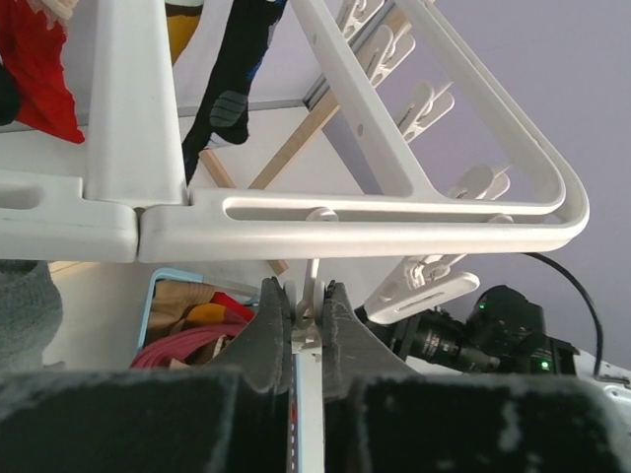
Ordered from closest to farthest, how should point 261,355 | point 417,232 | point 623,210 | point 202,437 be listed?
point 202,437, point 261,355, point 417,232, point 623,210

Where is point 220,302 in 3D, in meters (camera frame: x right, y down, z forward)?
(-0.128, 0.088, 0.570)

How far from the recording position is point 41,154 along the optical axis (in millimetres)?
607

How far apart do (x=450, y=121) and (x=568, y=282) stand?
1.272 feet

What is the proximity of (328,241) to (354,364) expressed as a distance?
4.6 centimetres

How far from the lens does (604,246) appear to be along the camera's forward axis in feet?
2.437

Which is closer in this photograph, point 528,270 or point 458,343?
point 458,343

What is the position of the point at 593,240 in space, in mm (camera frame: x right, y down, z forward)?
(497, 8, 752)

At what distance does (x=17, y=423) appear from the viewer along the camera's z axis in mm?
32

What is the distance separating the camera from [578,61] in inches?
27.13

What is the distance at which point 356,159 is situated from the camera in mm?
1023

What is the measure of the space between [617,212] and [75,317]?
0.848 metres

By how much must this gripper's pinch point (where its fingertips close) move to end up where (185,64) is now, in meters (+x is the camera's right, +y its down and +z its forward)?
(-0.220, -0.312, 0.572)

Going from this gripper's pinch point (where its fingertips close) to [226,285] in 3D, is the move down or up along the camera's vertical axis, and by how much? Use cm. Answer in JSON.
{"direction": "down", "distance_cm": 4.8}

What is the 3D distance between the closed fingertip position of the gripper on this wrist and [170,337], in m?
0.396

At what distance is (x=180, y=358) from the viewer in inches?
19.65

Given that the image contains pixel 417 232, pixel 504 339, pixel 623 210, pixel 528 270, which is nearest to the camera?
pixel 417 232

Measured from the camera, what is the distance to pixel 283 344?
0.296ft

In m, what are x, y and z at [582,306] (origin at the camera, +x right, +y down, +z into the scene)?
(0.506, 0.134, 0.797)

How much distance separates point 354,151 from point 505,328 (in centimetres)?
69.3

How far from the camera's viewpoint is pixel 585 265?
0.775 m

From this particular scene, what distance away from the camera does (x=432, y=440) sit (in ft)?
0.100

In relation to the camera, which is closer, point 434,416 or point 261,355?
point 434,416

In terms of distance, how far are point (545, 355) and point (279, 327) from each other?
0.394 m

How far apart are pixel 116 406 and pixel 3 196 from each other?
3.26 inches

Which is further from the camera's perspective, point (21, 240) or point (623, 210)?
point (623, 210)

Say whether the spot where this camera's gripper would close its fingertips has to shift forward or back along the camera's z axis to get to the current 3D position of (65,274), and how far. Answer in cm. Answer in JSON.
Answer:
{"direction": "forward", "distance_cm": 39.3}
